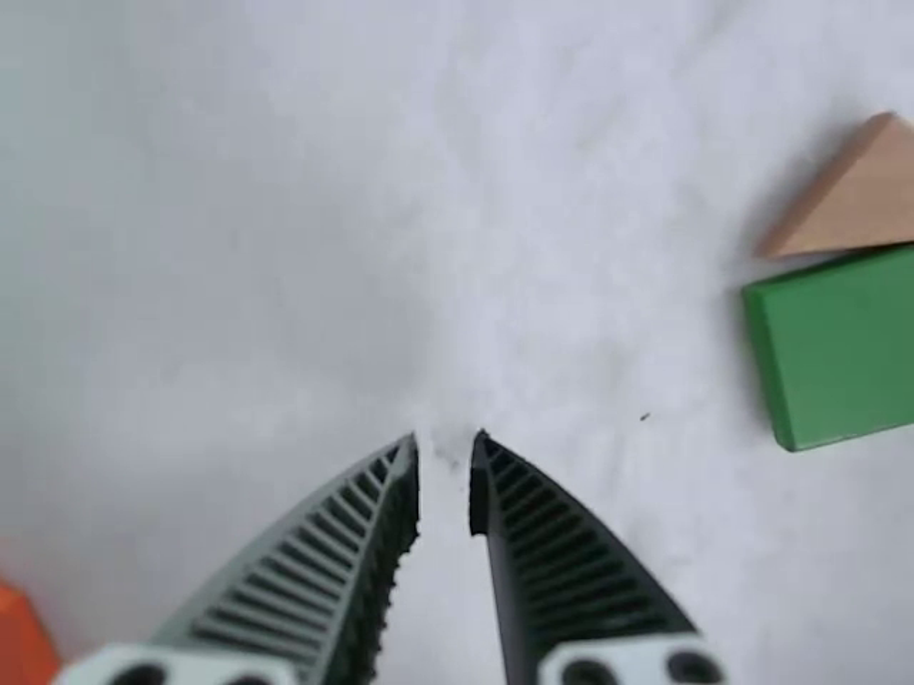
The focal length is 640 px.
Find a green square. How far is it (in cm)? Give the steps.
Pixel: (833, 324)
Endpoints: (825, 265), (866, 433)
Span in the image = sqrt((866 - 825)**2 + (433 - 265)**2) = 173 px
Actual span ~ 3.4 cm
Distance = focal length * actual span / span in the image = 640 * 3.4 / 173 = 12.6 cm
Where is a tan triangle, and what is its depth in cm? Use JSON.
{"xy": [859, 203], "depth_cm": 11.7}
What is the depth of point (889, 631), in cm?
14.3
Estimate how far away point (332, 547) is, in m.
0.095
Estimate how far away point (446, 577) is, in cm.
14.8
